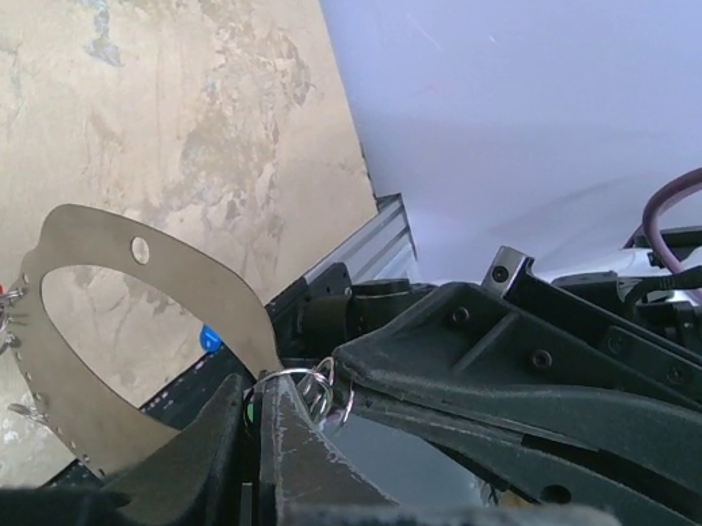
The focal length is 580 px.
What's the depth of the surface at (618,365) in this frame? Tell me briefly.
The distance between the lens and the surface at (618,365) is 7.3 inches.
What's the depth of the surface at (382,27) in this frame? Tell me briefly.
The distance between the lens and the surface at (382,27) is 28.8 inches.
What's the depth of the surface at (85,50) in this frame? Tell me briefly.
The distance between the lens and the surface at (85,50) is 15.8 inches.
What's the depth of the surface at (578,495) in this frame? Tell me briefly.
The distance between the lens and the surface at (578,495) is 6.8 inches.
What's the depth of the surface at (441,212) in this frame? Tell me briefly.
The distance between the lens and the surface at (441,212) is 31.2 inches.
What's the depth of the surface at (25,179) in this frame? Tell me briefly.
The distance between the lens and the surface at (25,179) is 13.8 inches.
